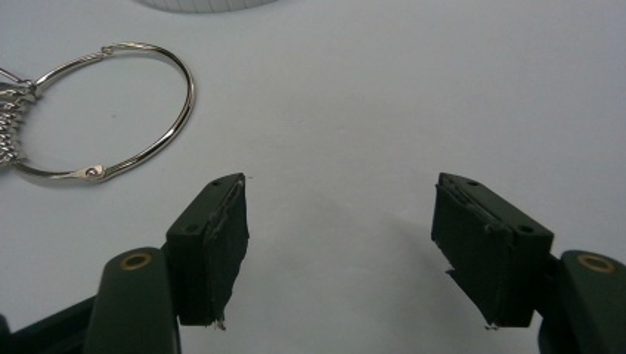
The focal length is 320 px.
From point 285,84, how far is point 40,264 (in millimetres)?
126

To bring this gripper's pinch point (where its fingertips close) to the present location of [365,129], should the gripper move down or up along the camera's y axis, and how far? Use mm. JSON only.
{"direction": "up", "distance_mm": 28}

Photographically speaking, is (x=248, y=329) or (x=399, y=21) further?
(x=399, y=21)

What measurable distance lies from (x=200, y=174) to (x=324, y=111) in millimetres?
62

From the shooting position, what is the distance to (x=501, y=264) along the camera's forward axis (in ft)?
0.22

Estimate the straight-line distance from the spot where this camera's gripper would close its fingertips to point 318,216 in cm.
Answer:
1.6

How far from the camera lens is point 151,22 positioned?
19.2cm

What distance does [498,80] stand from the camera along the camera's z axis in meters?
0.15

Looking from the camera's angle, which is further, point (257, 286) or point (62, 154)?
point (62, 154)

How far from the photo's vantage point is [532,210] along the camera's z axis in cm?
12.1

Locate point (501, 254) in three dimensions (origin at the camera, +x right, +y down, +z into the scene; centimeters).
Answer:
(3.9, 1.6, 6.6)

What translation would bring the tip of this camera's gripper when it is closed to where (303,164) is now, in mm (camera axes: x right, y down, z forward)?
(-13, -12, 24)

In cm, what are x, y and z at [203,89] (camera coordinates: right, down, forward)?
(-5.5, -4.4, 16.2)

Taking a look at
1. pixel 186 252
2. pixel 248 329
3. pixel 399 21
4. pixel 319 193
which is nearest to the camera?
pixel 186 252

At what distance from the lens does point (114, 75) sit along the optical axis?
0.17 meters

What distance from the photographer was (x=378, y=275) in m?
0.11

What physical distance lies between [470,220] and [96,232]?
0.434ft

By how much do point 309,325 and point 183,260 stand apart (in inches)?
2.26

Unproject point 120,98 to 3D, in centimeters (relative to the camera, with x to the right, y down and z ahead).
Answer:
(-9.7, -4.0, 16.1)

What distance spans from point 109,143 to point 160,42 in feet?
0.23

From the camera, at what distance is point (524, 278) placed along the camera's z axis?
0.07 metres

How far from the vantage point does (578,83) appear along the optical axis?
0.494ft

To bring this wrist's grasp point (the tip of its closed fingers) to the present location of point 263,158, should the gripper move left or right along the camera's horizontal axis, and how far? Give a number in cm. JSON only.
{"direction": "left", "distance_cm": 3.0}

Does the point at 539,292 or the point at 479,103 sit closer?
the point at 539,292

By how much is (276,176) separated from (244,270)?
0.131ft

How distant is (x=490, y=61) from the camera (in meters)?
0.16

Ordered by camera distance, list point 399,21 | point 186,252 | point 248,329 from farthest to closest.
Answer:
point 399,21, point 248,329, point 186,252
